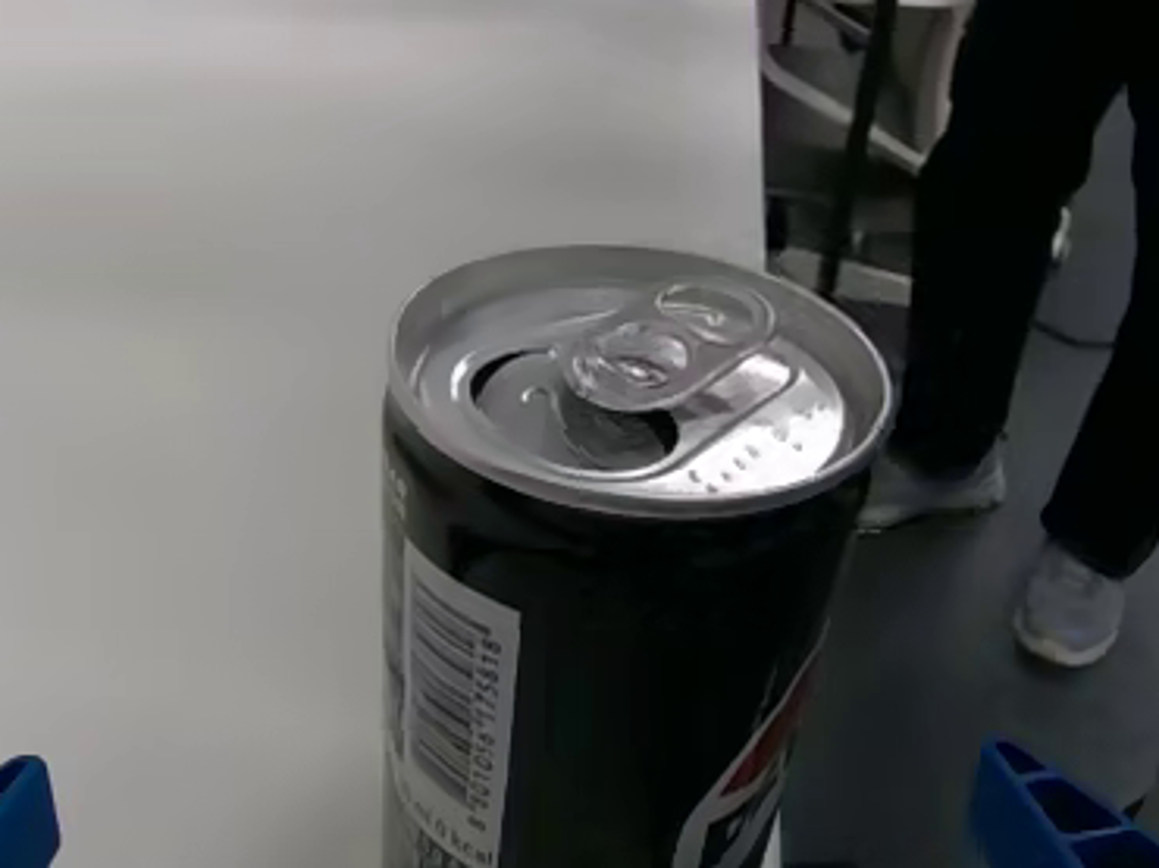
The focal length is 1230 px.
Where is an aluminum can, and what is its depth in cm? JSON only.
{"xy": [634, 662], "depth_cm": 11.9}
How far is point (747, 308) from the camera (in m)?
0.138
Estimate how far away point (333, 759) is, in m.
0.211
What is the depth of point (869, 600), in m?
1.611
